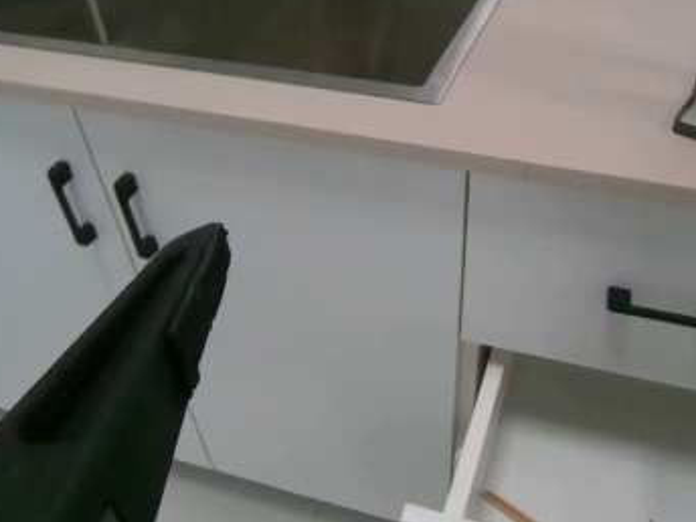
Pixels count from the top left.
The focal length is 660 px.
the white drawer seen at (642,498) → the thin wooden stick seen at (520,514) length	14.4 cm
the thin wooden stick seen at (520,514) depth estimate	70.9 cm
range to the spot at pixel (561,83)	60.5 cm
the white drawer seen at (642,498) depth from viewpoint	71.3 cm
point-to-point distance the spot at pixel (47,324)–the spot at pixel (557,23)	74.8 cm
depth of the spot at pixel (195,77)	64.4 cm
